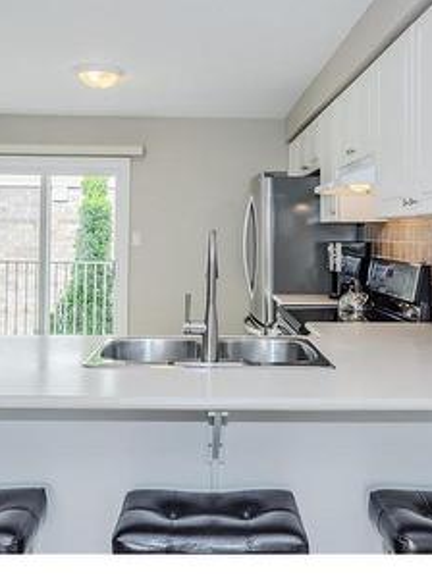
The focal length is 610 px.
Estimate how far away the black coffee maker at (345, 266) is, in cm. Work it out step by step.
Endpoints: (336, 241), (336, 298)
Actual size ≈ 36.5 cm
Size in the image = 298 − 241 = 57 px
Depth = focal length × actual size / size in the image = 610 × 36.5 / 57 = 390.6 cm
